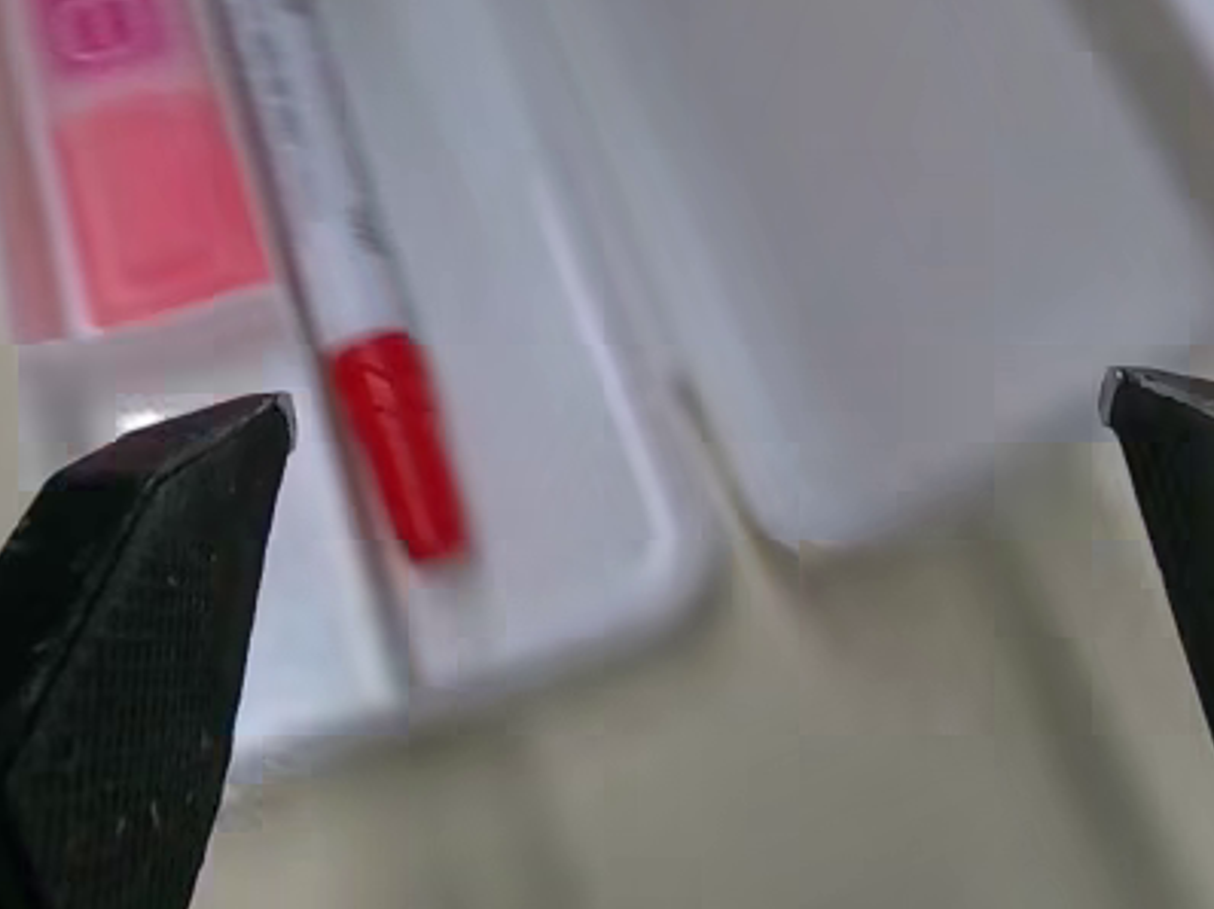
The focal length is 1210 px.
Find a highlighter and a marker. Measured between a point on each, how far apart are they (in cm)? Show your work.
Highlighter: at (154, 218), depth: about 17.6 cm
Marker: at (349, 282), depth: about 17.9 cm
Gap in the image plane: about 3.0 cm
Depth gap = 17.9 - 17.6 = 0.3 cm
Straight-line distance = sqrt(gap in the image plane^2 + depth gap^2) = sqrt(3.0^2 + 0.3^2) = 3.0 cm
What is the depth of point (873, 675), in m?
0.175
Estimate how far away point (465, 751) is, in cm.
16.4
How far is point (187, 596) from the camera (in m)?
0.078
